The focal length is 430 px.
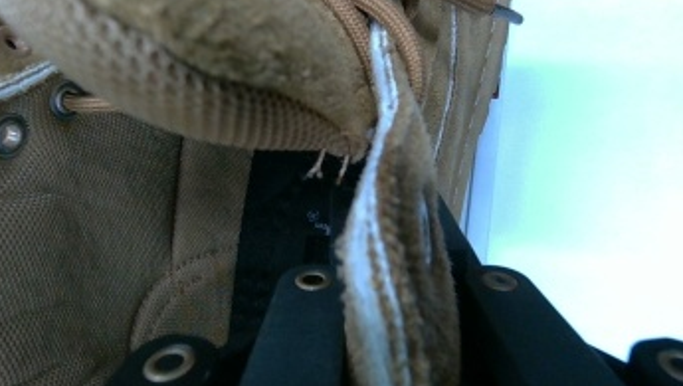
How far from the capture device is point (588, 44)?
0.334 metres

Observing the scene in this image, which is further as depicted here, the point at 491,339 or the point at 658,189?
the point at 658,189

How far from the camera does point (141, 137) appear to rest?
4.01 inches

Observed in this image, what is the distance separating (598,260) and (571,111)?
117mm

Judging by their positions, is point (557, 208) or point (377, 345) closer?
point (377, 345)

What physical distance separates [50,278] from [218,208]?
0.187ft

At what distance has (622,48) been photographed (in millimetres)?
327

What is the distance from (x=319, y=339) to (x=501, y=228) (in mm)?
316

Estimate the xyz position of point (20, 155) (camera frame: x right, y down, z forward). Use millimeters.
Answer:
(-59, -7, 78)

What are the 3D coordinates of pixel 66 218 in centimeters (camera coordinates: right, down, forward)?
(-5.5, 0.5, 8.6)

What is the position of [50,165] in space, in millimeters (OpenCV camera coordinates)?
(-57, -5, 83)

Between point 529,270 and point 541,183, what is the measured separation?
70 mm

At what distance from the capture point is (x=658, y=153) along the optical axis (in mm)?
318

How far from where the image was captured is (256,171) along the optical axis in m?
0.135

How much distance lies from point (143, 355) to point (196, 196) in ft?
0.239

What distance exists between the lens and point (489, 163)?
0.351 metres

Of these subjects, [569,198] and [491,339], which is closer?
[491,339]

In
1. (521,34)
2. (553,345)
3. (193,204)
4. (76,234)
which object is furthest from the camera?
(521,34)

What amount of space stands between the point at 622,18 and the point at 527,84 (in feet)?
0.273

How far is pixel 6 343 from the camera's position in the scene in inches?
2.94

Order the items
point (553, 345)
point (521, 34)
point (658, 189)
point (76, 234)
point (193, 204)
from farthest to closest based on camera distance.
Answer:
point (521, 34), point (658, 189), point (193, 204), point (76, 234), point (553, 345)

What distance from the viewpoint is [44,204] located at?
0.267 feet

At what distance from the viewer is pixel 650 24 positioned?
32.2 centimetres
